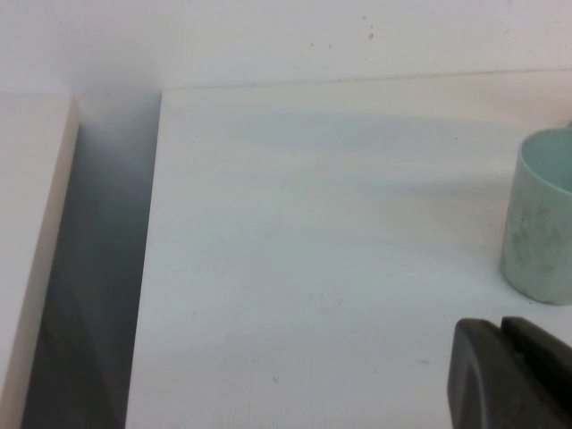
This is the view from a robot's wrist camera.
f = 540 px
> How far from the camera would you say the point at column 460, row 388 is?
roughly 10.6 centimetres
> Which is the more faraway one, the point at column 349, row 374 or the point at column 186, row 180?
the point at column 186, row 180
> How far is the point at column 569, row 152 from me, looking through this camera?
roughly 33.5 centimetres
> Which of the point at column 401, row 302 and the point at column 530, row 362 is at the front, depth-wise?
the point at column 530, row 362
> How far from the camera would you say the point at column 310, row 221 is?
roughly 41.7 centimetres
> what's the real distance the point at column 460, row 388 to the point at column 530, row 362
roughly 1.8 centimetres
> Taking depth into account, what's the distance between the point at column 310, row 221 and the point at column 349, row 374?
roughly 14.3 centimetres
